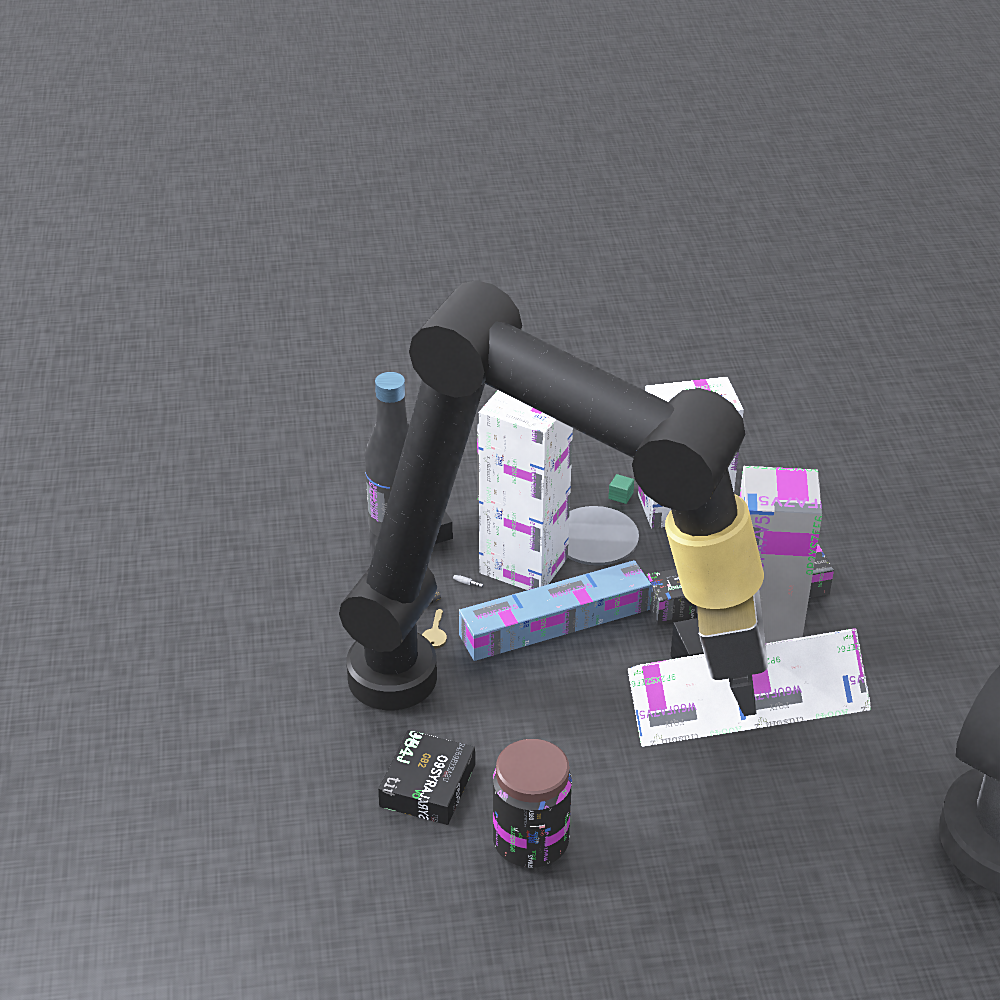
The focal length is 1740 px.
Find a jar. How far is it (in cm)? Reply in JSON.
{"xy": [531, 803], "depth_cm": 153.4}
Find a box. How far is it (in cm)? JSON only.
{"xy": [554, 610], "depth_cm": 179.8}
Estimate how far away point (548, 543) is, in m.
1.841
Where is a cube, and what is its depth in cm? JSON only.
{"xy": [621, 489], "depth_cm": 197.5}
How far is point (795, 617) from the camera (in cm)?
174.3
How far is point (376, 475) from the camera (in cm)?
182.5
